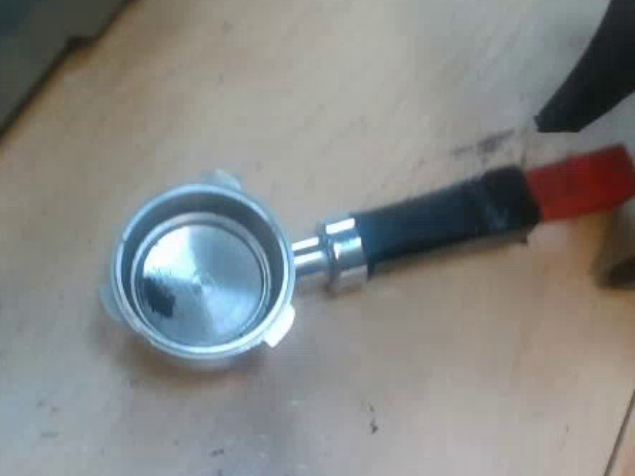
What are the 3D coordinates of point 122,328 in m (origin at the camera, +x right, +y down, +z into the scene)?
(-0.069, 0.032, 0.304)

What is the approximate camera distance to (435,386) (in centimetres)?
31.6

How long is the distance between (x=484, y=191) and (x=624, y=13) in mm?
77

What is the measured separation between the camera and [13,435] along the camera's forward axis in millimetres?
280

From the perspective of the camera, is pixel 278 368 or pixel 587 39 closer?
pixel 278 368

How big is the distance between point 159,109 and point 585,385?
19.7cm

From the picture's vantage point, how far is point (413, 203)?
32.7 cm

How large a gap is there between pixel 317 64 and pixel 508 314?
5.20 inches

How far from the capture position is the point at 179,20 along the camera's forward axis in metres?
0.369

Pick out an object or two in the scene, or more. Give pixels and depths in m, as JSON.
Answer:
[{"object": "wooden table", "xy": [354, 39], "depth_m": 0.383}, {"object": "tabletop", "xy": [621, 439], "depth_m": 0.320}, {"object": "metal holder", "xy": [200, 275], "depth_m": 0.300}]

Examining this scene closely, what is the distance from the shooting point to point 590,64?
13.10 inches

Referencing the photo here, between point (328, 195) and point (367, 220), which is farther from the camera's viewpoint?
point (328, 195)

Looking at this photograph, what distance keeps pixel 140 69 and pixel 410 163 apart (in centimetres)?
11.7

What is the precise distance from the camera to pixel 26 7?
29.8 cm

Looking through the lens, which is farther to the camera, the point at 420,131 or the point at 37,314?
the point at 420,131

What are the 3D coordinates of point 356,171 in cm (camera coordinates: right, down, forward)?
(1.6, -2.7, 35.2)

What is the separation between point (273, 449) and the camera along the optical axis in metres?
0.294

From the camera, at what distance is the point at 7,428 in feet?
0.922
